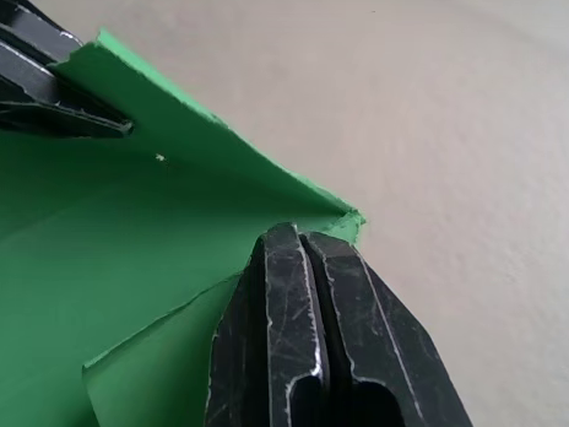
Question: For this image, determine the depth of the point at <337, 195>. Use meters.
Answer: 0.119 m.

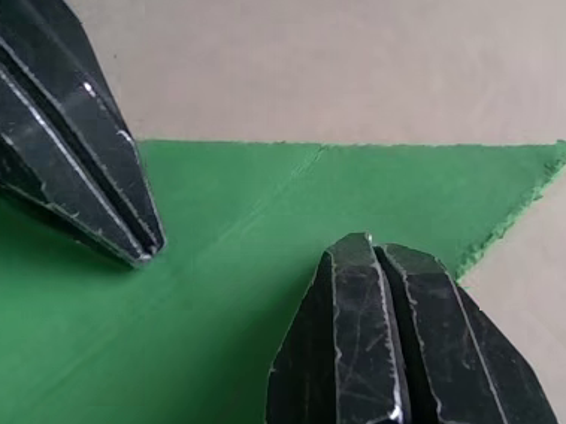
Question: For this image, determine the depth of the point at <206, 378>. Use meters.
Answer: 0.095 m.

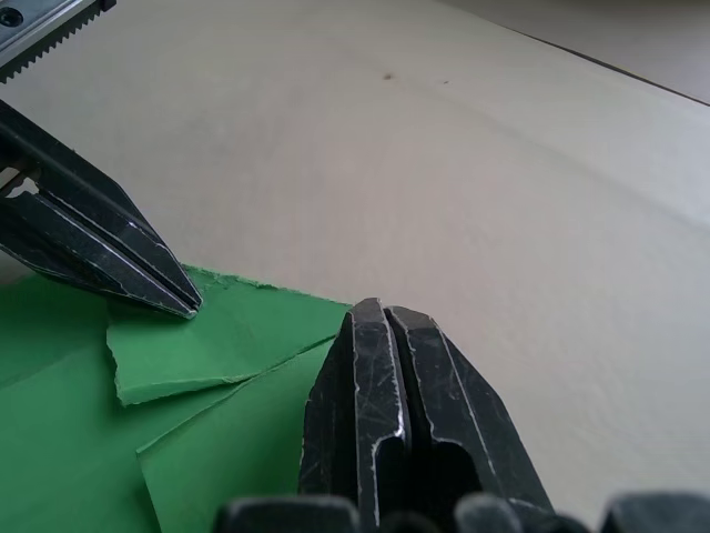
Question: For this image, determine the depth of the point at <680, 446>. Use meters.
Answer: 0.097 m.

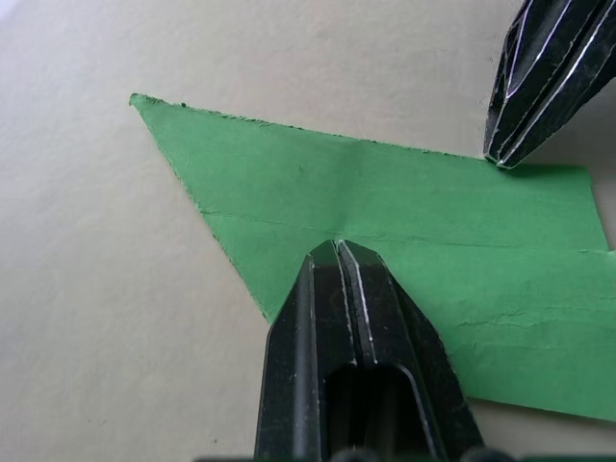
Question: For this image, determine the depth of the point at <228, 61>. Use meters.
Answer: 0.145 m.

